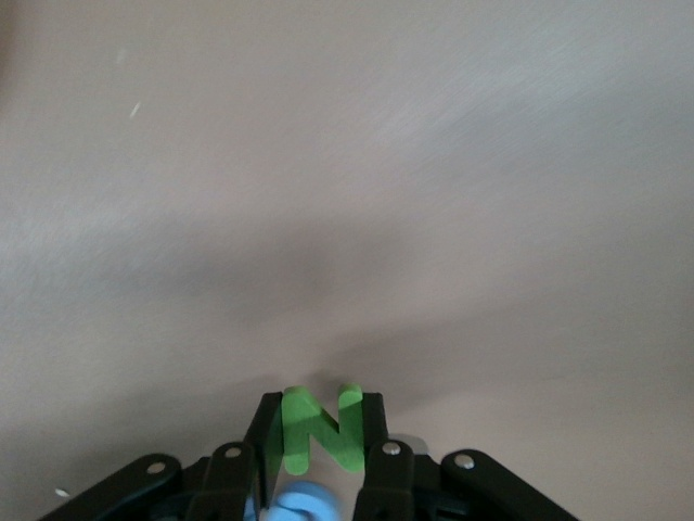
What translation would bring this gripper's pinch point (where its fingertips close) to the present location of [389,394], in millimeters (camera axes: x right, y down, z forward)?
(29, -1, 23)

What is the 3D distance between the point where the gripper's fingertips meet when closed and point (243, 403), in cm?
4.4

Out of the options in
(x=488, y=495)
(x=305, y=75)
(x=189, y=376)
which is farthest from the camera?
(x=189, y=376)

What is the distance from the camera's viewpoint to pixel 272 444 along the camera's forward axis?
13.5 centimetres

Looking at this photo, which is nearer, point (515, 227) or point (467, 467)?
point (467, 467)

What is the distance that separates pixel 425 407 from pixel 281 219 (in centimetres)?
10.4

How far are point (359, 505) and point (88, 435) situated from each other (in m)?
0.16

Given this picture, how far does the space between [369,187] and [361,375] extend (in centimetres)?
8.1

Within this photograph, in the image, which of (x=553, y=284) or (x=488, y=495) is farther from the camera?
(x=553, y=284)

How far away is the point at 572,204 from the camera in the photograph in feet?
0.57

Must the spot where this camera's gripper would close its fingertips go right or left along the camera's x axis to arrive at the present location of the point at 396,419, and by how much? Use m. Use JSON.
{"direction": "right", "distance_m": 0.032}

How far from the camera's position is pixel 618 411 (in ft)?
0.62

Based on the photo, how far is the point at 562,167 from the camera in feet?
0.56

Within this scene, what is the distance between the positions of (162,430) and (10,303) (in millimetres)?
85

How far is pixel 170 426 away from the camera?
0.620 feet

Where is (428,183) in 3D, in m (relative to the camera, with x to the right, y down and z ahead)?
(0.032, -0.032, 0.172)

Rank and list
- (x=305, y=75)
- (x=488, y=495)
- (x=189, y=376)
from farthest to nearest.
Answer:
(x=189, y=376) → (x=305, y=75) → (x=488, y=495)

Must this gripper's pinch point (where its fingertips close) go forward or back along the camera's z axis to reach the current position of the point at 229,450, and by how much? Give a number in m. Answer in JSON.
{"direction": "back", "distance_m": 0.048}

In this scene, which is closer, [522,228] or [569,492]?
[522,228]

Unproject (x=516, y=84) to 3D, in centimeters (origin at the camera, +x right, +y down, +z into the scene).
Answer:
(6.6, -7.1, 16.5)

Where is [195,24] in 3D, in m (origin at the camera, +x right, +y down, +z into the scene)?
(-0.060, -0.092, 0.161)

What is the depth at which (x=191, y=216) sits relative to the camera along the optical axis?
0.569 feet

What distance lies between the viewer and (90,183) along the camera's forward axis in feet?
0.56

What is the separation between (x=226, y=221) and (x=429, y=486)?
0.404 ft

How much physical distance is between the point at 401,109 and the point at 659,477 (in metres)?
0.20

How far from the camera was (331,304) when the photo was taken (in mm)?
180

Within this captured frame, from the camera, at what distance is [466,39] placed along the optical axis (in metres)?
0.16
